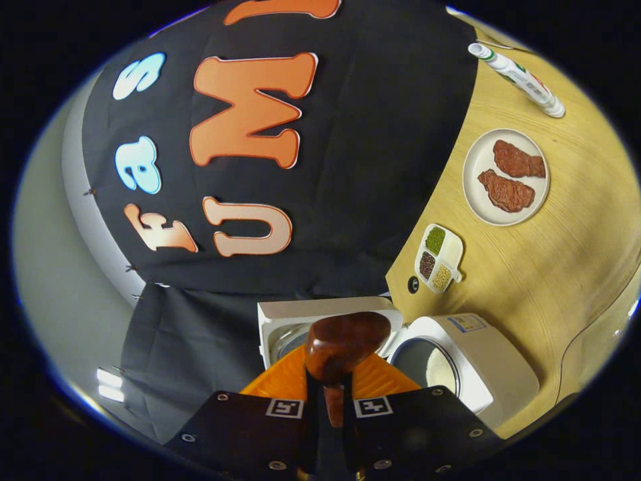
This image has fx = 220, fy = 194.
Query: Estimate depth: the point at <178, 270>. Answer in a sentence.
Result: The point at <178, 270> lies at roughly 74 centimeters from the camera.
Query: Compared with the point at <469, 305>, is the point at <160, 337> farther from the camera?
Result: Yes
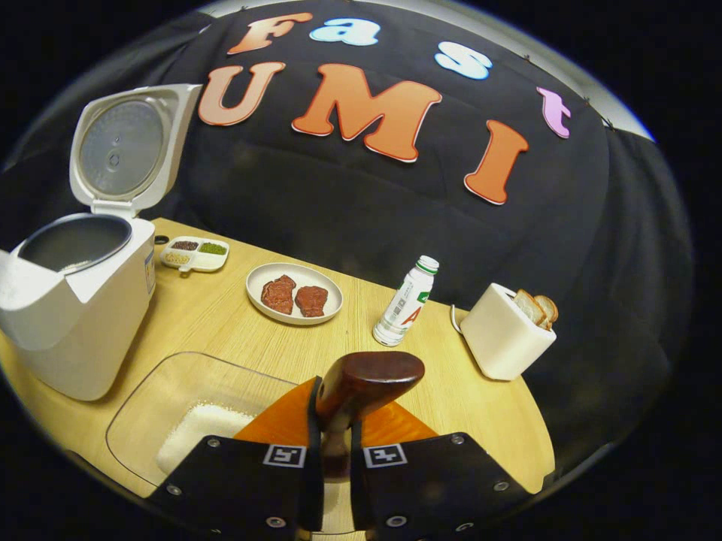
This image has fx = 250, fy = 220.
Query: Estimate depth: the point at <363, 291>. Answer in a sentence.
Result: The point at <363, 291> lies at roughly 62 centimeters from the camera.
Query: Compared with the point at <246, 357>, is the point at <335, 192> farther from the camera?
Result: Yes
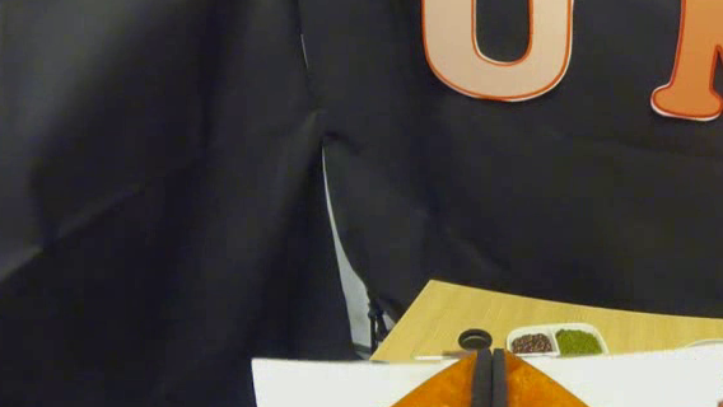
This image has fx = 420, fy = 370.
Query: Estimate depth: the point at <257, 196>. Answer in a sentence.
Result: The point at <257, 196> lies at roughly 88 centimeters from the camera.
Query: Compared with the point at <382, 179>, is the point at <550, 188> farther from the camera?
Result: No
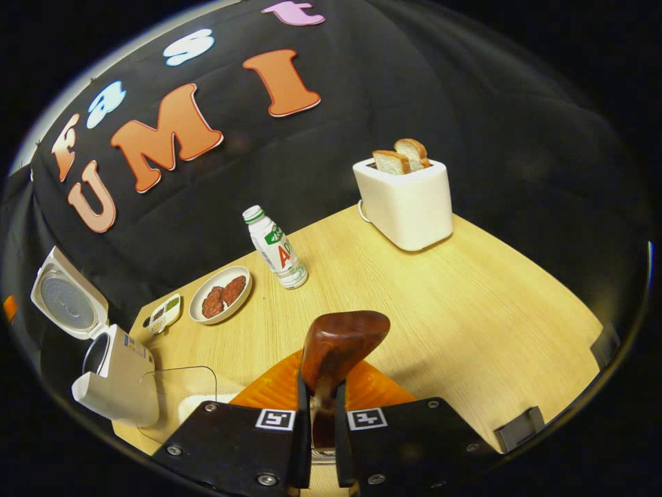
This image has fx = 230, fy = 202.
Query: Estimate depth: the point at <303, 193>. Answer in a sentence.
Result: The point at <303, 193> lies at roughly 68 centimeters from the camera.
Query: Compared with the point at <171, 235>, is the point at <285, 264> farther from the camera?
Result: No
